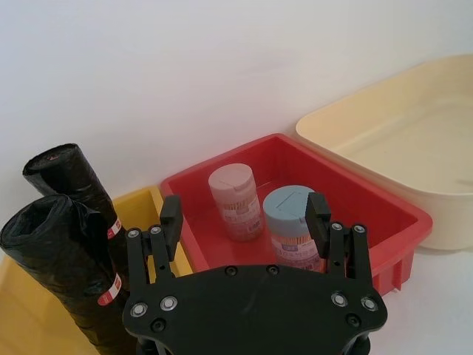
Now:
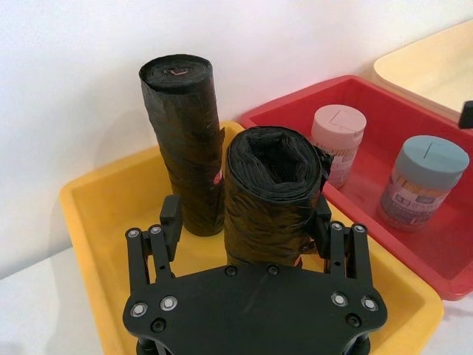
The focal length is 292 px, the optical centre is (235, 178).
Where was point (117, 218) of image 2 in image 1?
hidden
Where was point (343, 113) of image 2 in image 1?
[235, 171]
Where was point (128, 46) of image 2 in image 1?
[40, 142]
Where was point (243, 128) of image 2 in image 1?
[161, 191]
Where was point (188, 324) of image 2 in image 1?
on the gripper
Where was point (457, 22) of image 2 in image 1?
[406, 70]
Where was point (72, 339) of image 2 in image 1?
out of view
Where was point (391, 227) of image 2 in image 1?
hidden
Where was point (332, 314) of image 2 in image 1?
on the gripper
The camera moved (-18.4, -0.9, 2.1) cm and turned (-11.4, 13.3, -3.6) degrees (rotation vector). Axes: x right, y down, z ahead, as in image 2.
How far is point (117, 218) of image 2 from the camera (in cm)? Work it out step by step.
Match in image 1: hidden, so can't triangulate
Estimated depth ≈ 28.0 cm
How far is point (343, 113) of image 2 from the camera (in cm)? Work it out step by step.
Match in image 1: (235, 171)
Lens distortion: small
Corrected for the turn = (235, 171) rotated by (11.4, -13.3, 3.6) degrees = (167, 108)
Shift in x = 167 - 343 = -176 px
Pixels from centre = 167 - 235 = -68 px
Depth = (focal length × move right - pixels from centre × move ahead) / shift = (292 × (-18.4) - (-68) × 2.1) / (-176) = (-5372.8 - (-142.8)) / (-176) = -5230 / (-176) = 29.7 cm
